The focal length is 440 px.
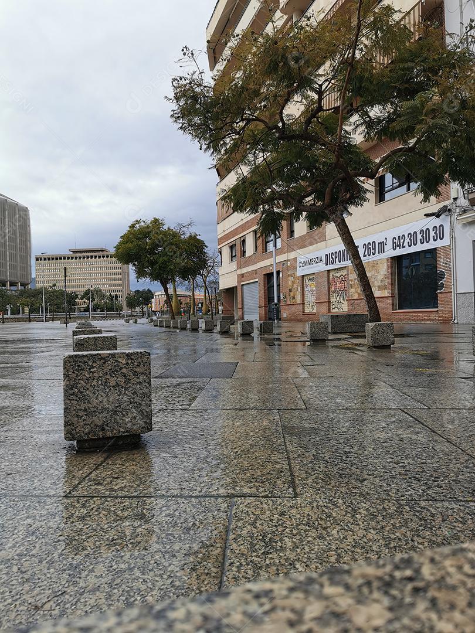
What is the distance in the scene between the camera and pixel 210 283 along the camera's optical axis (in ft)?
187

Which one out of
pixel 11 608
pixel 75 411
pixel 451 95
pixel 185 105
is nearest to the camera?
pixel 11 608

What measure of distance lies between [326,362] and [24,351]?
8456 millimetres

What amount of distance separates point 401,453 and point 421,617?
7.74 feet

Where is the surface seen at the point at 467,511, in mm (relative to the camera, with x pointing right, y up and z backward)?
(987, -839, -1880)

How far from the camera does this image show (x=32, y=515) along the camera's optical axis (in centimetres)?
193

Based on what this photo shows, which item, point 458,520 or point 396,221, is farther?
point 396,221

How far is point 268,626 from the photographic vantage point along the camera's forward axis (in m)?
0.53

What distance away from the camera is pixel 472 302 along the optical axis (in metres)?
16.7

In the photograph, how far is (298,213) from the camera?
14.1 meters

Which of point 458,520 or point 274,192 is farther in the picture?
point 274,192

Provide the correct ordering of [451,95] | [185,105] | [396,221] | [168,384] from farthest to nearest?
1. [396,221]
2. [185,105]
3. [451,95]
4. [168,384]

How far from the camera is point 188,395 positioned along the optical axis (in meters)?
4.93

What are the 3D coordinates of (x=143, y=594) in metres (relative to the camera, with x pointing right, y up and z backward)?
(-0.29, -0.85, -1.34)

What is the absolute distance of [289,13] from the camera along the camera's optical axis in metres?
27.9

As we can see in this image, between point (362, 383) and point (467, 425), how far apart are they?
202cm

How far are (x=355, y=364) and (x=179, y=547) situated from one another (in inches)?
229

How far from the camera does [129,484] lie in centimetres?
231

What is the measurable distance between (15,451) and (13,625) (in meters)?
1.95

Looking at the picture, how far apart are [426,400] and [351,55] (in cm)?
884

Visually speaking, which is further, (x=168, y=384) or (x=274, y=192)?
(x=274, y=192)

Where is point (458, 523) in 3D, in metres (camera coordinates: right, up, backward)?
(0.90, -0.84, -1.78)

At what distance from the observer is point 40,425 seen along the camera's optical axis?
12.0ft
